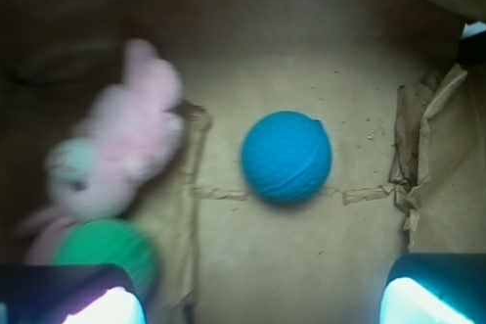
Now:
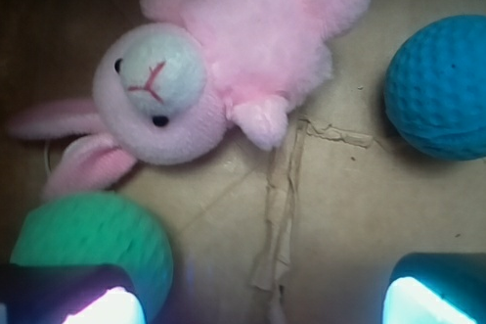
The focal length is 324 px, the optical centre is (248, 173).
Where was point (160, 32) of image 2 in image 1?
[84, 153]
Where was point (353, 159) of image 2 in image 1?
[234, 209]
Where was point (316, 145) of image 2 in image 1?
[207, 204]
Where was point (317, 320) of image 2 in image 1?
out of view
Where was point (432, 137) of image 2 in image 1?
[263, 190]
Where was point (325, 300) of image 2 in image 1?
[227, 313]
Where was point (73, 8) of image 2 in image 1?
[39, 134]
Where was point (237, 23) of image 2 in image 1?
[129, 141]
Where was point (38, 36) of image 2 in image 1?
[17, 155]
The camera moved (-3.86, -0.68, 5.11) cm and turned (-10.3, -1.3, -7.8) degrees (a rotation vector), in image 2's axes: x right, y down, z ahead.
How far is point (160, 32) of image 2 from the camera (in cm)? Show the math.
In image 1: (84, 153)
Lens distortion: small
Corrected for the turn = (84, 153) rotated by (10.3, 1.3, 7.8) degrees = (96, 72)
Disparity in x = 96 - 160 = -64 px
Pixels from centre = 96 - 248 = -152 px
Depth = (focal length * move right - pixels from centre * move ahead) / disparity = (324 * (-3.86) - (-152) * 5.11) / (-64) = (-1250.64 - (-776.72)) / (-64) = -473.92 / (-64) = 7.4 cm
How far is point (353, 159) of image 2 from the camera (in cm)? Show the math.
In image 1: (234, 209)
Lens distortion: small
Corrected for the turn = (234, 209) rotated by (10.3, 1.3, 7.8) degrees = (241, 149)
Disparity in x = 241 - 353 = -112 px
Pixels from centre = 241 - 248 = -7 px
Depth = (focal length * move right - pixels from centre * move ahead) / disparity = (324 * (-3.86) - (-7) * 5.11) / (-112) = (-1250.64 - (-35.77)) / (-112) = -1214.87 / (-112) = 10.8 cm
